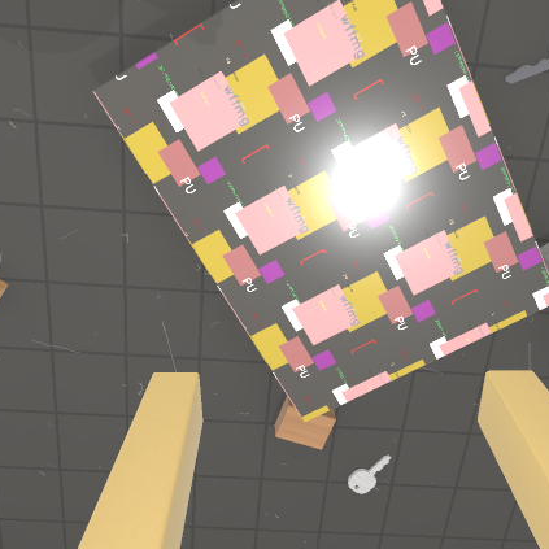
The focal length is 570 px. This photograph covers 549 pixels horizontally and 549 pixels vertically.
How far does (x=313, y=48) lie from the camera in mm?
314

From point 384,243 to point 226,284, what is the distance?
0.102 m

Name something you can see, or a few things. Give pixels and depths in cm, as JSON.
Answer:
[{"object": "box", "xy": [336, 170], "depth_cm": 33.8}]

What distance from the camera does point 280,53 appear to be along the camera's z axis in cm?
31.4

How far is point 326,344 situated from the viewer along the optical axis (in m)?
0.378

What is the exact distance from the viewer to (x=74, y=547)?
0.501 metres

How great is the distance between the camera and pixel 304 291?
36.4 centimetres

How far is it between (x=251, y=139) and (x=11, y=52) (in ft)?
0.543

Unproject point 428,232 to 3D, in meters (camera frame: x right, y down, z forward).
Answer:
(0.095, -0.025, 0.353)

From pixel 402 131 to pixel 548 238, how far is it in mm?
159

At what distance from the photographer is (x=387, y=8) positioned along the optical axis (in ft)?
1.012

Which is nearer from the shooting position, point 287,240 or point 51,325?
point 287,240

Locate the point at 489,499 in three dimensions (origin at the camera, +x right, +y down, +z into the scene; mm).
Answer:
(188, 196, 499)

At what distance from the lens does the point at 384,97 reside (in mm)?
324

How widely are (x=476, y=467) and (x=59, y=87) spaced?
43.7 centimetres

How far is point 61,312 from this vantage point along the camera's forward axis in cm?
42.1
